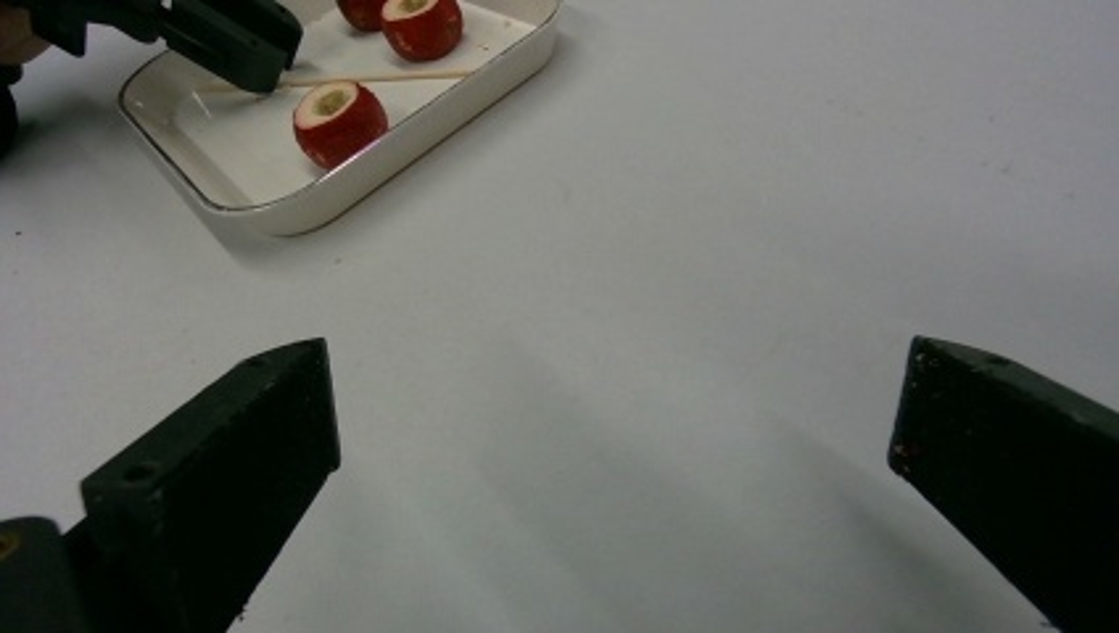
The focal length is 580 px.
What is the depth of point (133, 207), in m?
0.219
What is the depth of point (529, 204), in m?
0.177
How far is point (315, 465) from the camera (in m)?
0.082
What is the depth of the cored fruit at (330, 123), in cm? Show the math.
Physical span: about 2.8 cm
Endpoints: (302, 144), (371, 95)
Span in pixels = sqrt((371 - 302)^2 + (144 - 95)^2) = 85 px
Distance = focal length * physical span / span in pixels = 580 * 2.8 / 85 = 19.1 cm
